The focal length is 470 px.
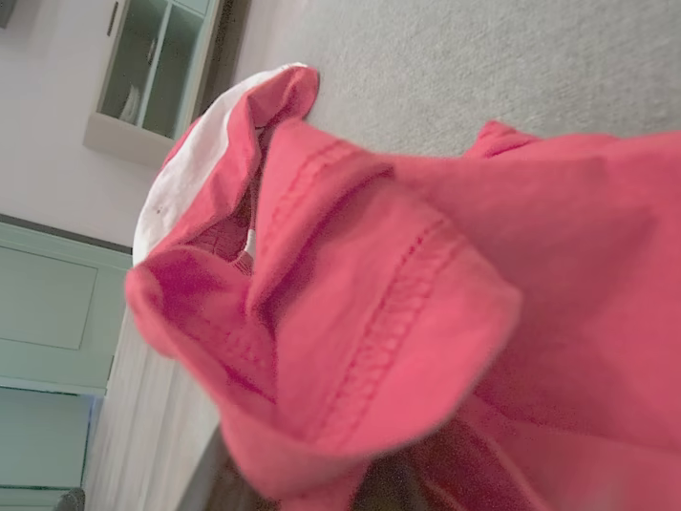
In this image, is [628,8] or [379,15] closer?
[628,8]

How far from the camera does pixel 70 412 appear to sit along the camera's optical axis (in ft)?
7.998

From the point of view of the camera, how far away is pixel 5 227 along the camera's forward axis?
192.0cm

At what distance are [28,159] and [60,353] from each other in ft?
3.337

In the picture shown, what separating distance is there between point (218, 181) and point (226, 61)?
2128mm

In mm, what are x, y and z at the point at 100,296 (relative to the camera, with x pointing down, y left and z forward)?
(218, 1292, 2421)

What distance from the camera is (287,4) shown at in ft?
5.587

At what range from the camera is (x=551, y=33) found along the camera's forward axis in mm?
175

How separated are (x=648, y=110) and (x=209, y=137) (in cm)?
30.3

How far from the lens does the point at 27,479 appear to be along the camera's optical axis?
7.500ft

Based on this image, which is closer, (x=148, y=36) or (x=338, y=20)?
(x=338, y=20)

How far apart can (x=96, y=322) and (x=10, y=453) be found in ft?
2.726

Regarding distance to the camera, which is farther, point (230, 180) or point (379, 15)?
point (230, 180)

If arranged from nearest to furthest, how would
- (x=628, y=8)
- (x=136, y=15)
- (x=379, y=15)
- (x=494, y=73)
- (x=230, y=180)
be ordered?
(x=628, y=8) < (x=494, y=73) < (x=379, y=15) < (x=230, y=180) < (x=136, y=15)

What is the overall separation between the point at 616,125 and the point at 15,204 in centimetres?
222.5

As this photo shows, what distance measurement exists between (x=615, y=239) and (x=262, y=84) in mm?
288

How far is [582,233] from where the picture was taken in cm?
10.7

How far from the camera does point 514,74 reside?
18.5 cm

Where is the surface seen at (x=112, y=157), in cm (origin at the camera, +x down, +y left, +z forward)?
(-44.2, 102.4, 206.8)

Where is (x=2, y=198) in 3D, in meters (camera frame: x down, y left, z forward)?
(-0.239, 1.381, 1.822)

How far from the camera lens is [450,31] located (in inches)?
9.02

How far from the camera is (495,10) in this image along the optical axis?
0.671 ft

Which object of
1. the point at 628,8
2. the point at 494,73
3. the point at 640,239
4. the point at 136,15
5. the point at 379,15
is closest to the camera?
the point at 640,239
